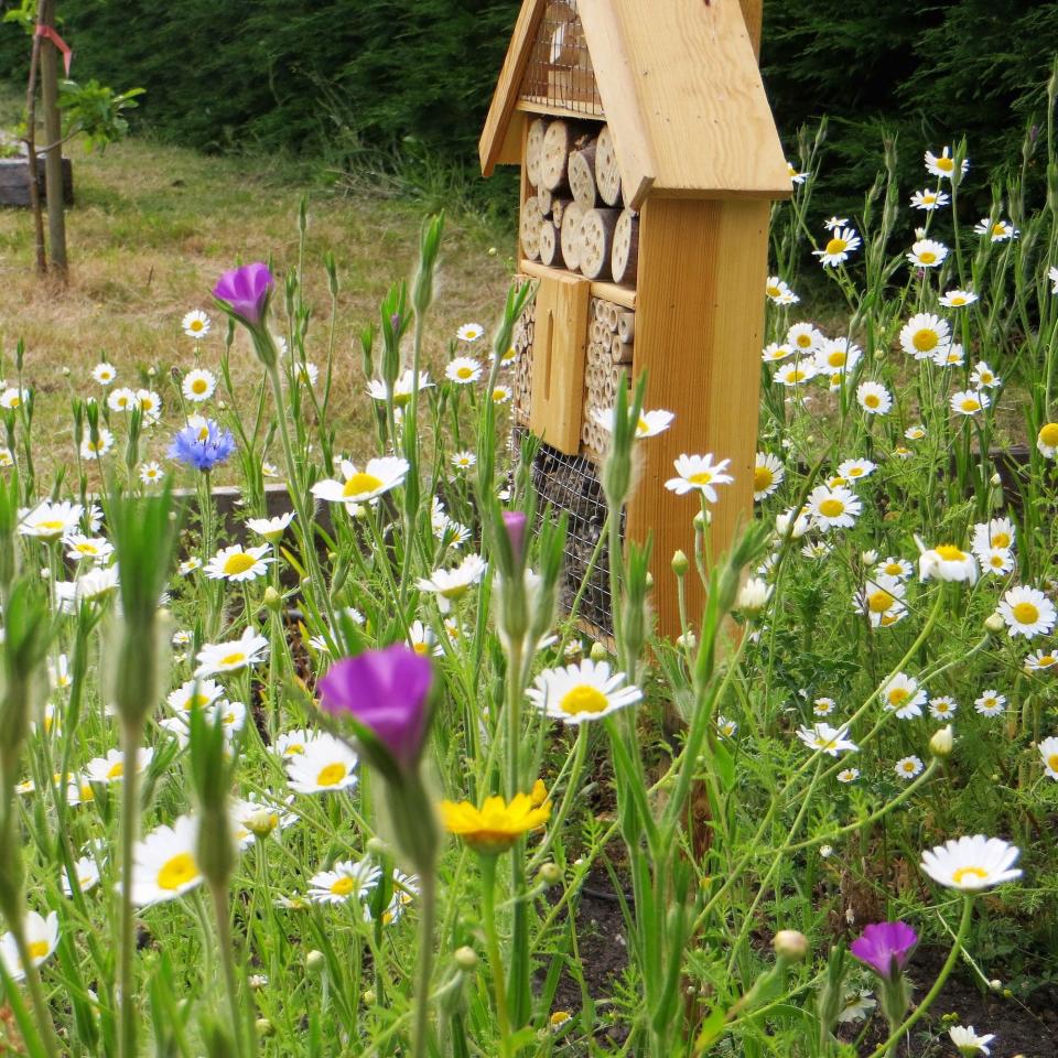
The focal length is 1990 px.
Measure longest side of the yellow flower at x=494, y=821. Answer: Roughly 1.5 inches.
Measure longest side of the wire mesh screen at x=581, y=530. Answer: Roughly 5.6 inches.
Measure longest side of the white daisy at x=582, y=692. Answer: Roughly 1.8 inches.
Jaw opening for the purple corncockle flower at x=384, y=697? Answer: Roughly 1.3 inches.
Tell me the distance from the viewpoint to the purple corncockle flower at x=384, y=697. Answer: Roughly 23.1 inches.
